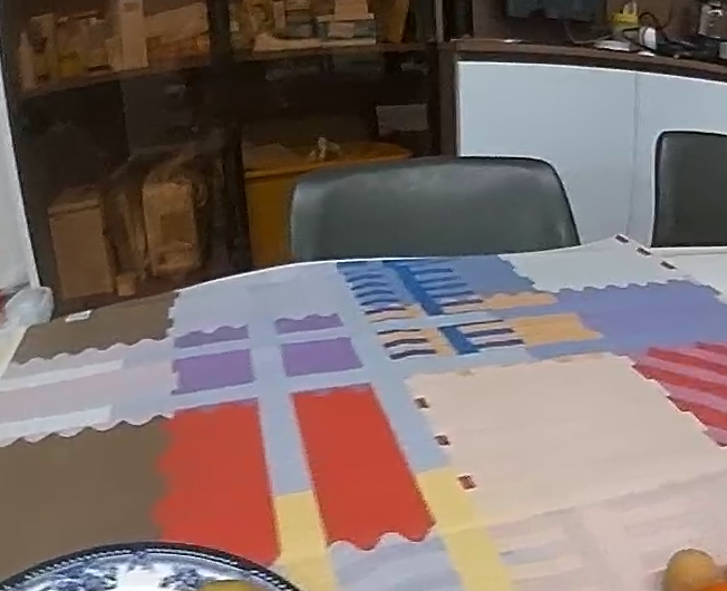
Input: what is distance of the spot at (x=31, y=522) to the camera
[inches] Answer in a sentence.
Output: The spot at (x=31, y=522) has a depth from the camera of 15 inches.
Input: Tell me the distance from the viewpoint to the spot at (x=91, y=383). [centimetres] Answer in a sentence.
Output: Seen from the camera, the spot at (x=91, y=383) lies at a depth of 55 centimetres.
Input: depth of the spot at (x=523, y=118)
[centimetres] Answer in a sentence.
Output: The range from the camera to the spot at (x=523, y=118) is 127 centimetres.
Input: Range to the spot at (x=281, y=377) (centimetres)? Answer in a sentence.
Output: The spot at (x=281, y=377) sits 53 centimetres from the camera.
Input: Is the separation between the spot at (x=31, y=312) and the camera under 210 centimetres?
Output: yep
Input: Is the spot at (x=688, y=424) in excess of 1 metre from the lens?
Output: nope
